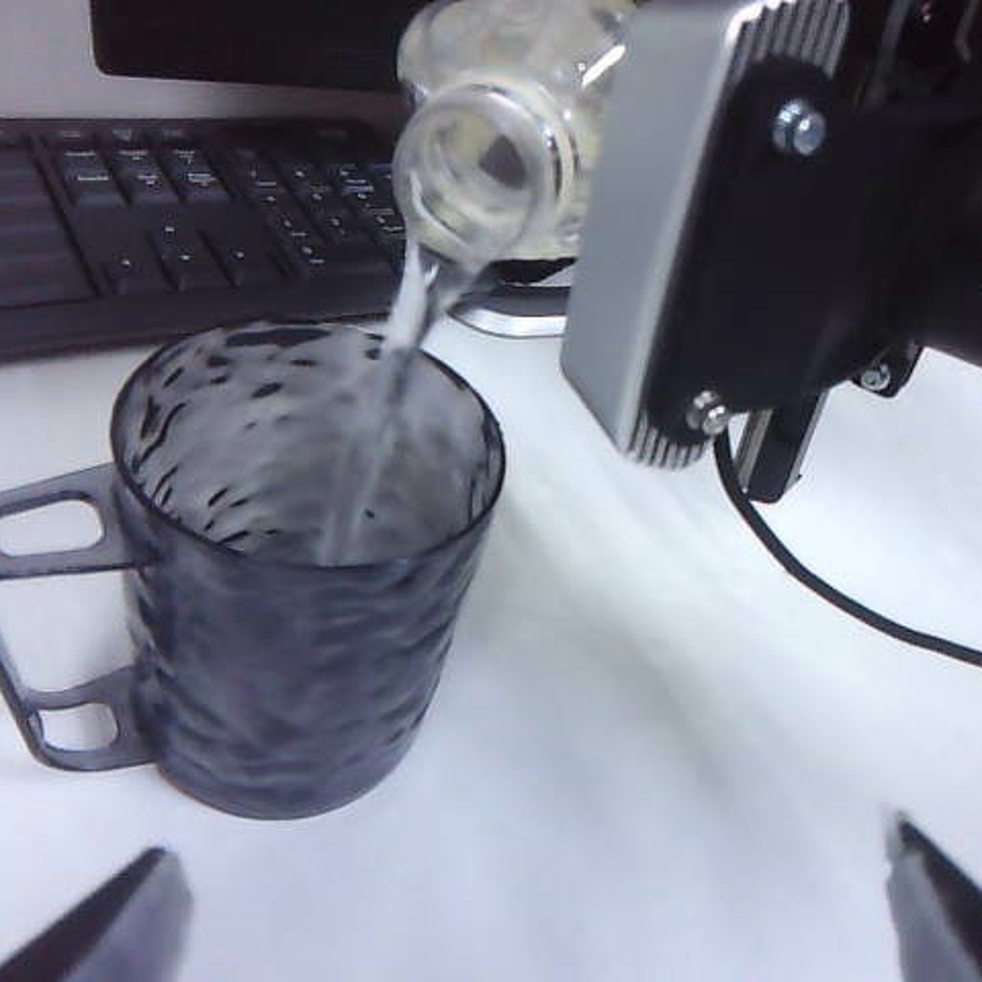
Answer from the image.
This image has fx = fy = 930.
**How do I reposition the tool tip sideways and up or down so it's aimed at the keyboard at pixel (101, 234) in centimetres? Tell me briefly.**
Translate 17.4 centimetres left and 0.1 centimetres up.

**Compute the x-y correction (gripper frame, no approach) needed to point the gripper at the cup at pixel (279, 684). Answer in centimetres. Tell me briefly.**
The gripper should go 5.5 centimetres left and 3.6 centimetres down.

